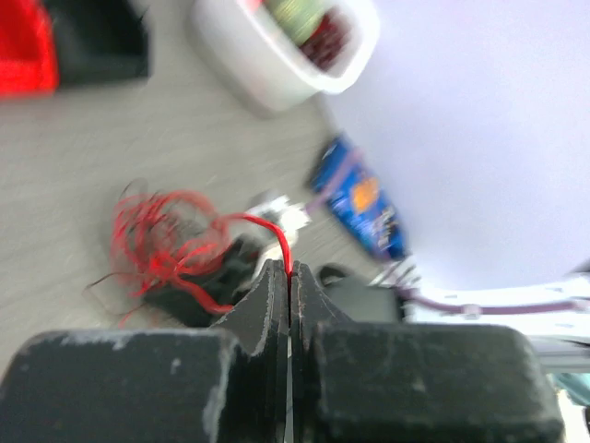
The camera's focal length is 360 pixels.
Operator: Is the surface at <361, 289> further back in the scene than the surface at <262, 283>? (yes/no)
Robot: Yes
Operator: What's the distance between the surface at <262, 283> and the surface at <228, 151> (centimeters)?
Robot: Close to 49.4 centimeters.
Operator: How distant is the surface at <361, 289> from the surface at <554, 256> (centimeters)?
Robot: Around 56.9 centimeters, point to point.
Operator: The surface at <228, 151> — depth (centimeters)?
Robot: It's roughly 57.7 centimeters from the lens.
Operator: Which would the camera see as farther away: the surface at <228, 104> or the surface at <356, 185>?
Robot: That would be the surface at <356, 185>.
